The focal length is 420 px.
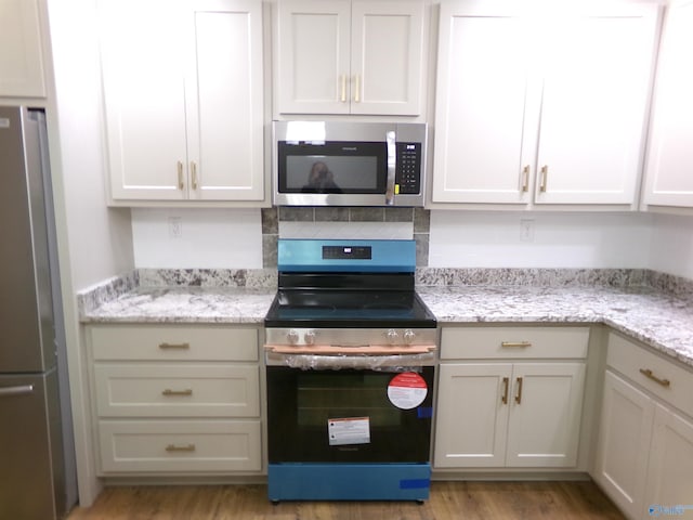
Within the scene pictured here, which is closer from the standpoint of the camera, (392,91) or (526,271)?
(392,91)

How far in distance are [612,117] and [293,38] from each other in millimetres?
1538

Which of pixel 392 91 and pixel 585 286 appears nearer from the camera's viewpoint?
pixel 392 91

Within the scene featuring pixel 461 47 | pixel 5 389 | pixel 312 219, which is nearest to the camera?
pixel 5 389

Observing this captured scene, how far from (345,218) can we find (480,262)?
0.81 metres

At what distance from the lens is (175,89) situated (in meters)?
1.93

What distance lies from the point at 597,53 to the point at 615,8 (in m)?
0.21

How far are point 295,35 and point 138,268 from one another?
1.46 metres

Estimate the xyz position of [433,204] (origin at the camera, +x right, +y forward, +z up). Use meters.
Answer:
(0.43, 2.07, 0.27)

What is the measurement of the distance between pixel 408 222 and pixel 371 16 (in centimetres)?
101

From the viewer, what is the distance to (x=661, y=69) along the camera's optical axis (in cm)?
195

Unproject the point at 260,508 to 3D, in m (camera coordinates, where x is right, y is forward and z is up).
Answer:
(-0.39, 1.89, -1.11)

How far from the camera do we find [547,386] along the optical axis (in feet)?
6.28

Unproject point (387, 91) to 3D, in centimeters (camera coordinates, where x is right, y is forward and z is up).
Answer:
(19, 195, 78)

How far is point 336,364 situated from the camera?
175 cm

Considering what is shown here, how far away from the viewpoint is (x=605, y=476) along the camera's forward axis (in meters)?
1.87

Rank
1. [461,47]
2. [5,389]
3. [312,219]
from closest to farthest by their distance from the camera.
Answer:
[5,389] < [461,47] < [312,219]

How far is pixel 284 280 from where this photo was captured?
7.36ft

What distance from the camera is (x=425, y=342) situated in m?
1.78

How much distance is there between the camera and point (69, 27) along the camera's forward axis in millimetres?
1692

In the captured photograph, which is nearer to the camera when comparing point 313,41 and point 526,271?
point 313,41

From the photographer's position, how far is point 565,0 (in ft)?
6.32

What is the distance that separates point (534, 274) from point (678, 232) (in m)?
0.74
